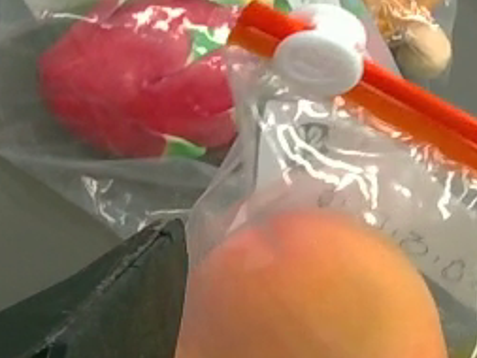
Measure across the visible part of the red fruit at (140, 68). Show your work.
True size: about 7.9 cm
Endpoints: (131, 0), (152, 155)
Size in pixels = sqrt((152 - 131)^2 + (155 - 0)^2) = 156 px
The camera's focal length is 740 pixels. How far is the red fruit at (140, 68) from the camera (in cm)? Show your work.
Distance from the camera = focal length * true size / size in pixels = 740 * 7.9 / 156 = 37.5 cm
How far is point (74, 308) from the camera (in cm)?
9.7
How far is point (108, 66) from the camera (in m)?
0.358
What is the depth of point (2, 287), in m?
0.335
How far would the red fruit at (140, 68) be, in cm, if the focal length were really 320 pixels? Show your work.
Distance from the camera = focal length * true size / size in pixels = 320 * 7.9 / 156 = 16.2 cm
